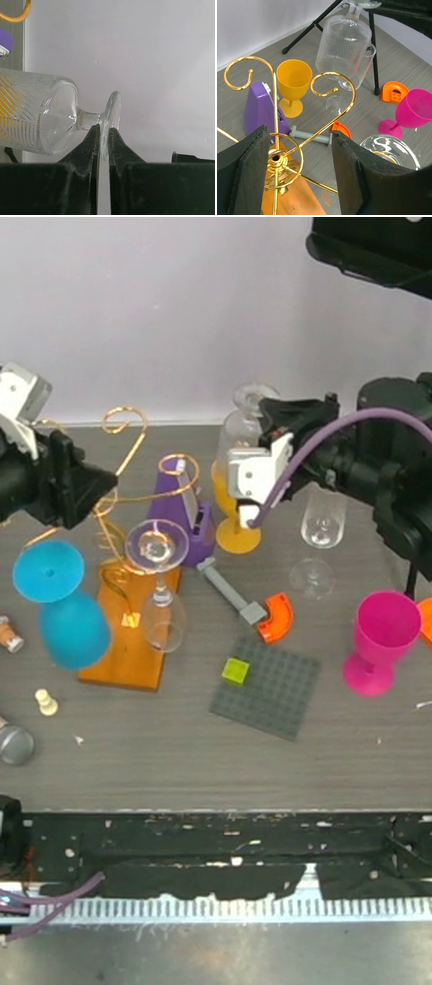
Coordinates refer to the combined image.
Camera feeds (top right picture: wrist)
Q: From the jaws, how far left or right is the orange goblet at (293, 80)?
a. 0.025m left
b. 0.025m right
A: a
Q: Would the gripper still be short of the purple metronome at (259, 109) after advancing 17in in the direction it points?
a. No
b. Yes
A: a
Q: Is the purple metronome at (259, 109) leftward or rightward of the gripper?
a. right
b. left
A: b
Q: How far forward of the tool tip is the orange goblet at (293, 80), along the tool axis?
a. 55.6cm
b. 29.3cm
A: b
